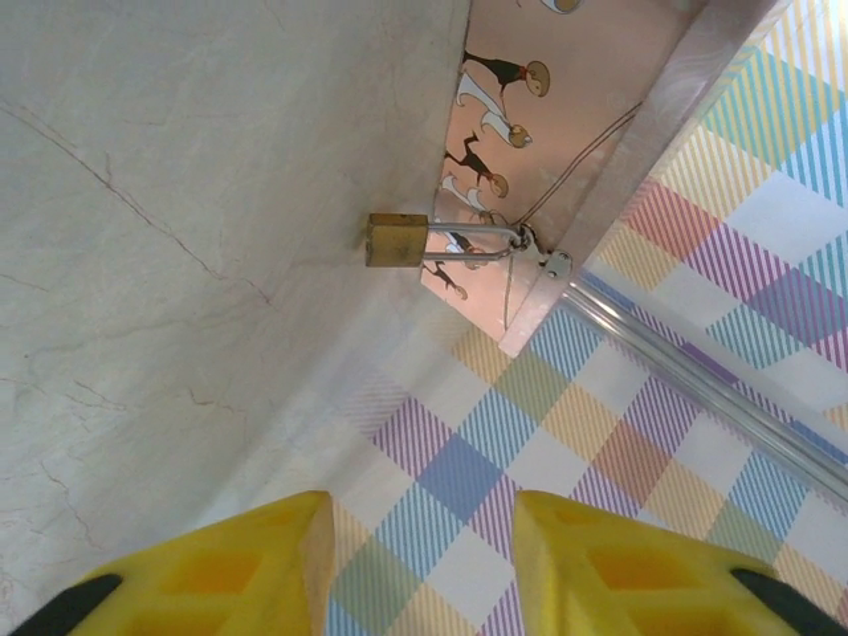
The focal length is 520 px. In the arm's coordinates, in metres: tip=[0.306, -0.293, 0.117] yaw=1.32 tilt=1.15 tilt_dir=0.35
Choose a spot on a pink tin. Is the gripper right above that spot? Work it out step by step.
Pink tin: at (570, 92)
Where the gripper would land: (62, 214)
Gap right in the picture ≈ 0.138 m
Gap up in the picture ≈ -0.055 m, ignoring height (the point only appears above the landing spot because of the viewpoint)
Picture right, in the arm's axes = (cos(yaw), sin(yaw)) = (cos(1.32), sin(1.32)) = (0.248, 0.969)
Picture up, in the arm's axes = (-sin(yaw), cos(yaw)) = (-0.969, 0.248)
Move = gap right × picture right + gap up × picture up = 0.138 × (0.248, 0.969) + (-0.055) × (-0.969, 0.248) = (0.088, 0.120) m
Goal = tip + move = (0.306, -0.293) + (0.088, 0.120) = (0.394, -0.173) m
Distance to move = √(0.088² + 0.120²) = 0.149 m
Lined up (within 0.02 m)? 0.149 ≥ 0.02, so no
